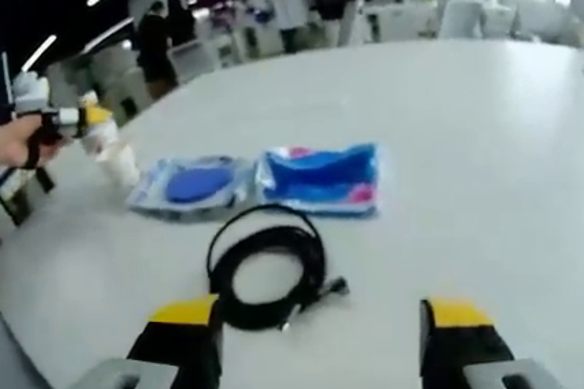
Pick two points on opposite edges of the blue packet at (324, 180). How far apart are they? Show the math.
True span ≈ 13.2 cm
Edges: (255, 180), (376, 180)
Span in pixels = 376 − 255 = 121 px
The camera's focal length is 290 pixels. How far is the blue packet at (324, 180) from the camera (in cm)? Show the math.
Depth = focal length × true span / span in pixels = 290 × 13.2 / 121 = 31.6 cm
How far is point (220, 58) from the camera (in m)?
3.10
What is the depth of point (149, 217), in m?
0.34
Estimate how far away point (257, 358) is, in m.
0.17
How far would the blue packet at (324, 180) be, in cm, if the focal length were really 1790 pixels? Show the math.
Depth = focal length × true span / span in pixels = 1790 × 13.2 / 121 = 195.3 cm
